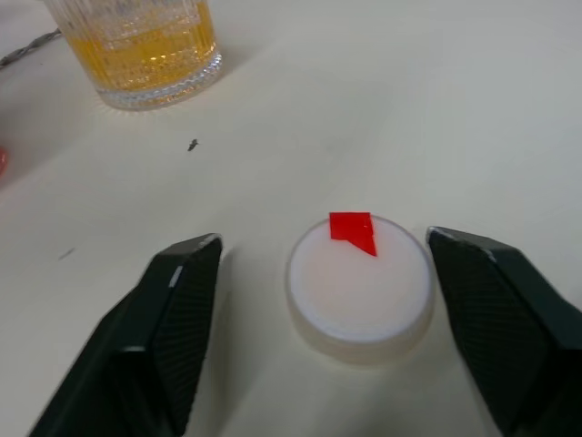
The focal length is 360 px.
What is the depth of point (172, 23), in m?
0.15
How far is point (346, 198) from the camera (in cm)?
11.7
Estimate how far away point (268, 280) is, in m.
0.10
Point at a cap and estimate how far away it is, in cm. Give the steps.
Pixel: (359, 283)
Opposite edges: (360, 212), (360, 364)
Apparent size = 364 - 212 = 152 px
True size ~ 3.9 cm
Distance from the camera = focal length * true size / apparent size = 360 * 3.9 / 152 = 9.2 cm
